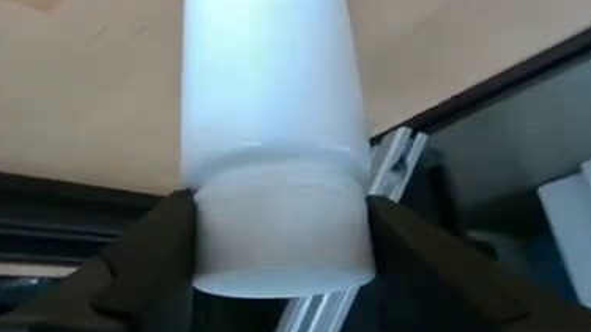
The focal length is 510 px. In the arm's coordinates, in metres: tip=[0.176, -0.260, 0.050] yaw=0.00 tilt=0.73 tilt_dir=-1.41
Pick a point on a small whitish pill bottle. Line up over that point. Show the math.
Small whitish pill bottle: pixel (268, 114)
Spot straight below the gripper: (287, 222)
Gap right in the picture: about -0.003 m
Gap up in the picture: about 0.023 m
Picture right, in the arm's axes = (cos(yaw), sin(yaw)) = (cos(0.00), sin(0.00)) = (1.000, 0.000)
Picture up, in the arm's axes = (-sin(yaw), cos(yaw)) = (0.000, 1.000)
Move = gap right * picture right + gap up * picture up = -0.003 * (1.000, 0.000) + 0.023 * (0.000, 1.000) = (-0.003, 0.023) m
Goal = tip + move = (0.176, -0.260) + (-0.003, 0.023) = (0.173, -0.237) m
Distance to move = sqrt((-0.003)^2 + 0.023^2) = 0.023 m
Already lined up (within 0.02 m)? 0.023 >= 0.02, so no
